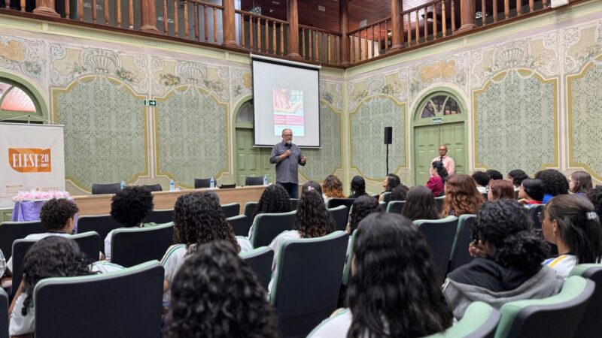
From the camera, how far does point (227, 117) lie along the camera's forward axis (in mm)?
7957

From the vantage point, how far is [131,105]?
6922mm

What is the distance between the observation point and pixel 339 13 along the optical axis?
380 inches

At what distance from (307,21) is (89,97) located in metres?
6.31

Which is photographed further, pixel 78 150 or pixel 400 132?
pixel 400 132

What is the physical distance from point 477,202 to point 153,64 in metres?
6.05

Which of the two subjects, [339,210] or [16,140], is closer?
[339,210]

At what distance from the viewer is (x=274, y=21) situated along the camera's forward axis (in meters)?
8.59

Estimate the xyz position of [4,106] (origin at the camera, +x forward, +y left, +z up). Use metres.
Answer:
(5.89, 4.28, 0.91)

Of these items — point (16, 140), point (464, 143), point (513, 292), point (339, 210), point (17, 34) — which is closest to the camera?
point (513, 292)

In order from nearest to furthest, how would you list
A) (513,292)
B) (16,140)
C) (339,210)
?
1. (513,292)
2. (339,210)
3. (16,140)

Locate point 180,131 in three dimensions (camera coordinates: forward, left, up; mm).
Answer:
(7426, 2181, 691)

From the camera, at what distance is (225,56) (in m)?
7.90

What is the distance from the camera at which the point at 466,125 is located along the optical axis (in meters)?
7.37

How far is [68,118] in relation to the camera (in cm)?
636

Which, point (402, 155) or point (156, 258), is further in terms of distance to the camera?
point (402, 155)

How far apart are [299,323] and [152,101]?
6.16 meters

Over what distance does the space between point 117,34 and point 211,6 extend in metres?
1.85

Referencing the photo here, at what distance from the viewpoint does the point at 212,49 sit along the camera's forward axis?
776 centimetres

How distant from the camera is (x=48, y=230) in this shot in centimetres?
243

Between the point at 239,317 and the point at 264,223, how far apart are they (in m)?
2.05

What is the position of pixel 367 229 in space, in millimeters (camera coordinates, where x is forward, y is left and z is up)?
(922, -150, -137)

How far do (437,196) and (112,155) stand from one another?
202 inches
